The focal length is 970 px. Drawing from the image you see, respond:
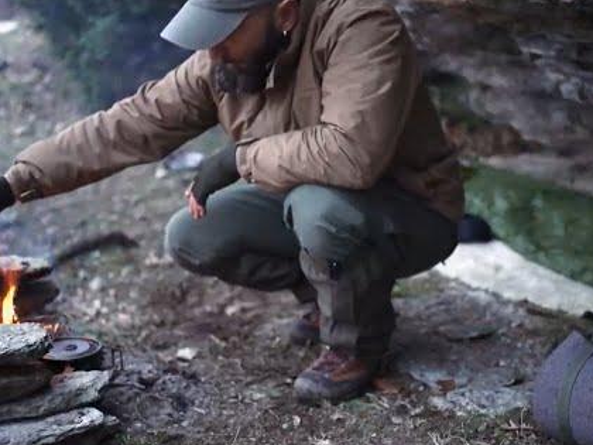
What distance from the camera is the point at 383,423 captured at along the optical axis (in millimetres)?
4158

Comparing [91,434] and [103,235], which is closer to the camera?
[91,434]

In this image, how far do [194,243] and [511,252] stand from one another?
2.35 metres

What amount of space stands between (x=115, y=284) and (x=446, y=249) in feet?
7.85

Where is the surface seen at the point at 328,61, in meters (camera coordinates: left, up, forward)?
(-0.13, 0.68, 4.10)

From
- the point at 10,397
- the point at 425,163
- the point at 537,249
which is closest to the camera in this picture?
the point at 10,397

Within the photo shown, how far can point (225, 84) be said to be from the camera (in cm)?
428

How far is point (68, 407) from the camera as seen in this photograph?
3.83 meters

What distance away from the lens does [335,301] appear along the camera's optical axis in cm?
422

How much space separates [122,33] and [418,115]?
14.1 feet

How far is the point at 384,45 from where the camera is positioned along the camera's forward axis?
4.01 meters

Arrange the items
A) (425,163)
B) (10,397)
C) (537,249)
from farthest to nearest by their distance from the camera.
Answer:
(537,249)
(425,163)
(10,397)

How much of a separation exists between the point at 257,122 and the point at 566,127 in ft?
7.82

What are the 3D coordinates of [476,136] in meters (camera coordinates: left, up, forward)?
(-1.23, 0.59, 6.63)

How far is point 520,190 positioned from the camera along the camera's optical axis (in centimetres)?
623

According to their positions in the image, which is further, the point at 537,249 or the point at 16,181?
the point at 537,249

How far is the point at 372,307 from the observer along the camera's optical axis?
430 cm

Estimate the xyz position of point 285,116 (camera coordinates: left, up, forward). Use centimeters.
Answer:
(5, 46, 428)

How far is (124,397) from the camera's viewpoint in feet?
13.8

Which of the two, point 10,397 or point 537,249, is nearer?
point 10,397

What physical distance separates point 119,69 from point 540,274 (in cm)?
419

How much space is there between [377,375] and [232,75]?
1544mm

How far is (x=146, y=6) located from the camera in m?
7.88
